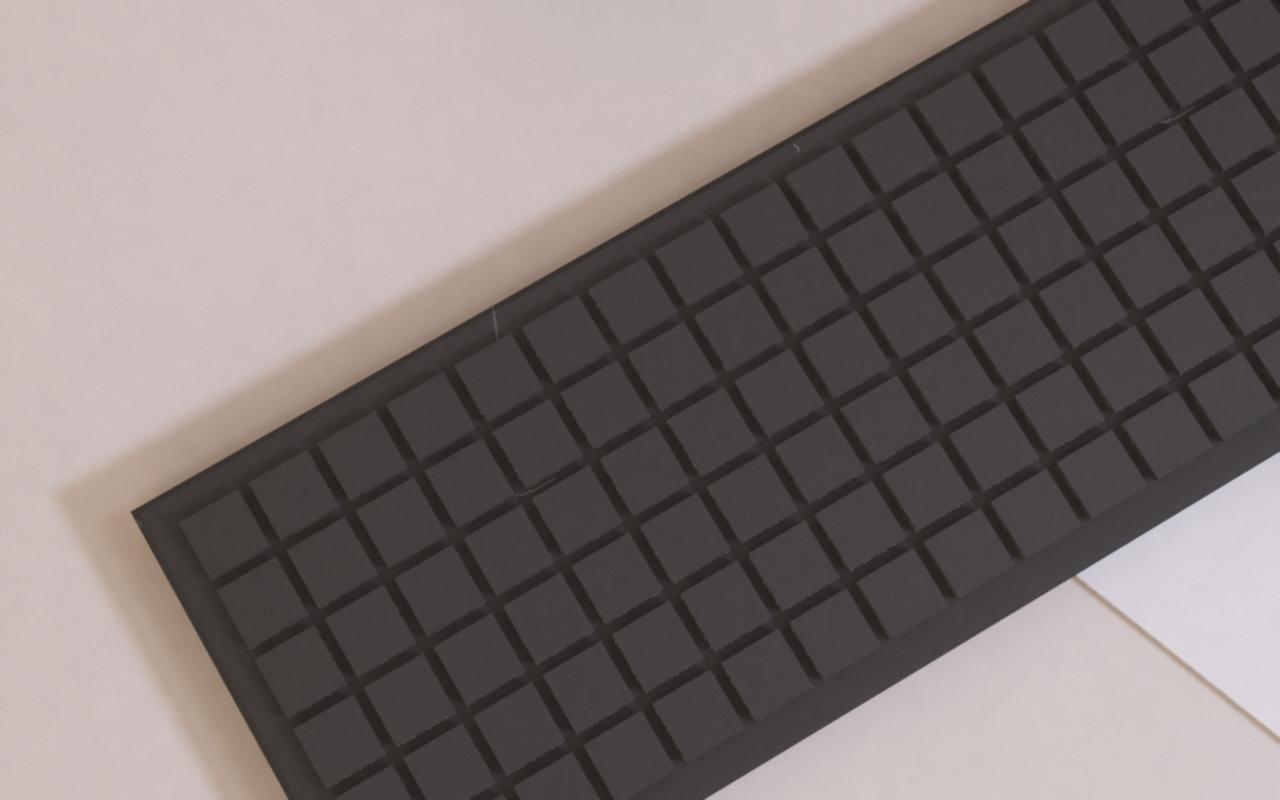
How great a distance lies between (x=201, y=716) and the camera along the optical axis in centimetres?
50.8

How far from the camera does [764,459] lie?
0.502 meters

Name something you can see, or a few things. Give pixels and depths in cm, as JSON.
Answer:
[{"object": "keyboard", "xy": [770, 430], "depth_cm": 50.4}]

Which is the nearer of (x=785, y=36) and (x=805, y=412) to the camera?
(x=805, y=412)

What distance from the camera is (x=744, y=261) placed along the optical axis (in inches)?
20.27

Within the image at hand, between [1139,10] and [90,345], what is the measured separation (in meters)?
0.279

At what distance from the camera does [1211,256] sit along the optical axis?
0.513 metres

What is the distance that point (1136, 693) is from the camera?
1.677 ft

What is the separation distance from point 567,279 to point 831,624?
10.7cm

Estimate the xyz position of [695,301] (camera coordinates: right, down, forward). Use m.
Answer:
(0.014, -0.024, 0.510)

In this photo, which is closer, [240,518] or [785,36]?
[240,518]

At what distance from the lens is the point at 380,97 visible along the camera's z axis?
21.23 inches

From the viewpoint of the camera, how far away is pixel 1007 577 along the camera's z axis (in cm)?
50.0

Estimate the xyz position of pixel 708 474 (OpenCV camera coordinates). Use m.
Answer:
(0.017, 0.018, 0.504)

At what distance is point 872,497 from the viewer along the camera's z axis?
50.1 centimetres

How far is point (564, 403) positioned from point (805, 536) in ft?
0.220

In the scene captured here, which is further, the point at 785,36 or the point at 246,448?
the point at 785,36

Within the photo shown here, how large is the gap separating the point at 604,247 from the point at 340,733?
0.135 metres
